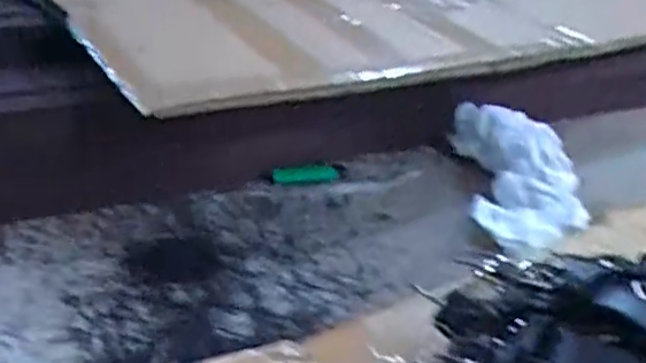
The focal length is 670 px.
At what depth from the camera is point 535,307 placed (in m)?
0.407

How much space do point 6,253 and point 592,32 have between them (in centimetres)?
96.3

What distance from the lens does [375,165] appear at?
0.733 metres

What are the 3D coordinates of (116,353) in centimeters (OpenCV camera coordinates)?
(-14.5, 12.1, 47.4)

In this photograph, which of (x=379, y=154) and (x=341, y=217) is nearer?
(x=341, y=217)

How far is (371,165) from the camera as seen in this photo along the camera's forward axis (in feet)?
2.398

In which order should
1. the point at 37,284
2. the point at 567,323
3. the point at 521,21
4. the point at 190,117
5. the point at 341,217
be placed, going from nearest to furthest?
the point at 567,323 → the point at 37,284 → the point at 190,117 → the point at 341,217 → the point at 521,21

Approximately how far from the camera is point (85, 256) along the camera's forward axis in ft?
1.879

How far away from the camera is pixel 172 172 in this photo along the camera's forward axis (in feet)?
2.070

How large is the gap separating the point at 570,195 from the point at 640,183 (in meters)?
0.229

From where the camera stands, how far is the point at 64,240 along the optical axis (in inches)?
23.30

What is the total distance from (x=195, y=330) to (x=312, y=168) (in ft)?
0.836

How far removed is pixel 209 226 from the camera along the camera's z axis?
0.637m

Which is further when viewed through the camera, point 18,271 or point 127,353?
point 18,271

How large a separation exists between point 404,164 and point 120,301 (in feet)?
1.127

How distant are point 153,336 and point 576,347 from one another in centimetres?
29.3

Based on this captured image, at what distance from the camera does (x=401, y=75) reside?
26.83 inches

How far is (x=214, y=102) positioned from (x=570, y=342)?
347 millimetres

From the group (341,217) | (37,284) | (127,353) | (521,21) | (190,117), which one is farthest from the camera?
(521,21)

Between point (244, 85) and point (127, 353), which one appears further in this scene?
point (244, 85)

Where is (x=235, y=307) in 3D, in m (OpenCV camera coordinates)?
(-0.070, 0.101, 0.541)

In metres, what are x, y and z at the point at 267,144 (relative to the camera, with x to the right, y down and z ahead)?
(-0.053, -0.036, 0.643)

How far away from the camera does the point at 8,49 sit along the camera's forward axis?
0.672 metres
